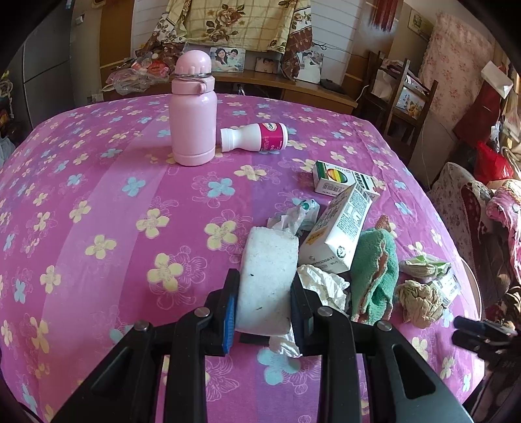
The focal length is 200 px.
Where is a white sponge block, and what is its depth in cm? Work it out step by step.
Pixel: (270, 254)
Opposite edges: (240, 278), (291, 284)
Span in pixels = √((291 - 240)² + (284 - 278)²) = 51 px
True span ≈ 2.6 cm
Depth = focal length · true span / span in pixels = 200 · 2.6 / 51 = 10.2 cm
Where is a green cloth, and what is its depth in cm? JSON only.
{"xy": [373, 243], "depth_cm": 17.4}
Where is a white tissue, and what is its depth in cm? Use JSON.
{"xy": [330, 287], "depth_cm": 14.6}
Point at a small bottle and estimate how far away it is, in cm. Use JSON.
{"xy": [256, 137], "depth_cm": 29.5}
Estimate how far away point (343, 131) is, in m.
0.488
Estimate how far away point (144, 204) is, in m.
0.221
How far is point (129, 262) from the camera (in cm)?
17.1
